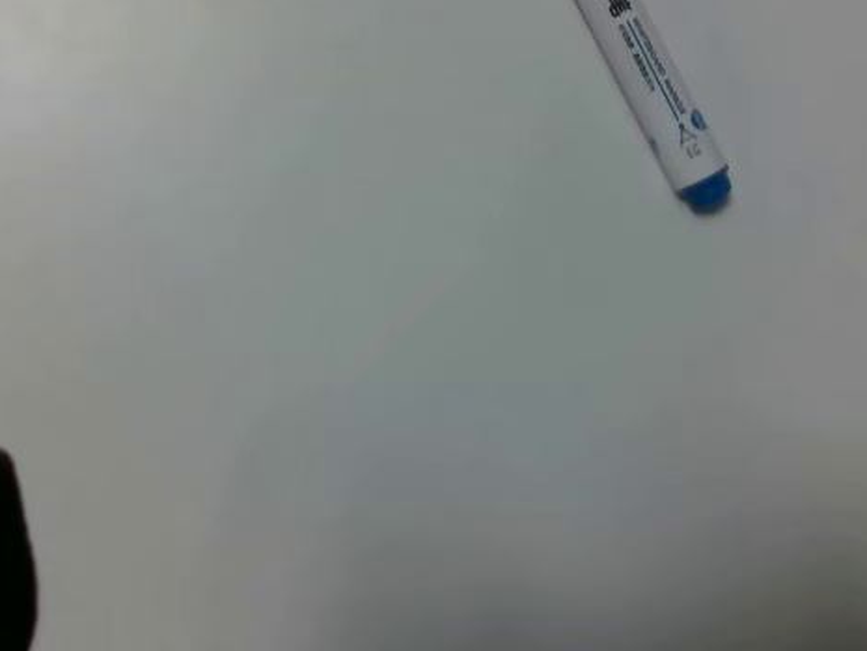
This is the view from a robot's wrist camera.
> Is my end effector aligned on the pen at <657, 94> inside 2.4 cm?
nope
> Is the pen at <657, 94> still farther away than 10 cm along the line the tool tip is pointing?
yep
